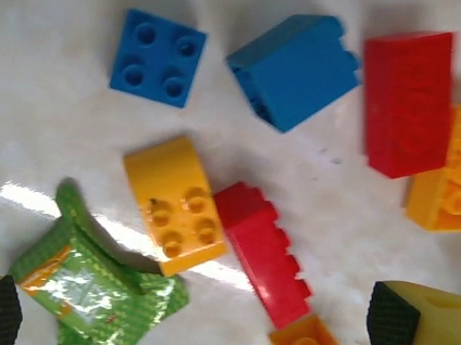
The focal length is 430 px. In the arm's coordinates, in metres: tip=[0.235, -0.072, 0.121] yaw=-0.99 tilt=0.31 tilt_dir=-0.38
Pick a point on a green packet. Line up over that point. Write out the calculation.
Green packet: at (95, 297)
Where the gripper would land: (136, 162)
Error right in the picture ≈ -0.021 m
Error up in the picture ≈ -0.059 m
Picture right, in the arm's axes = (cos(yaw), sin(yaw)) = (cos(-0.99), sin(-0.99)) = (0.549, -0.836)
Picture up, in the arm's axes = (-sin(yaw), cos(yaw)) = (0.836, 0.549)
Move = error right × picture right + error up × picture up = -0.021 × (0.549, -0.836) + (-0.059) × (0.836, 0.549) = (-0.061, -0.015) m
Target = tip + move = (0.235, -0.072) + (-0.061, -0.015) = (0.174, -0.087) m
Distance to move = √((-0.061)² + (-0.015)²) = 0.063 m
Lined up already (within 0.02 m)? 0.063 ≥ 0.02, so no
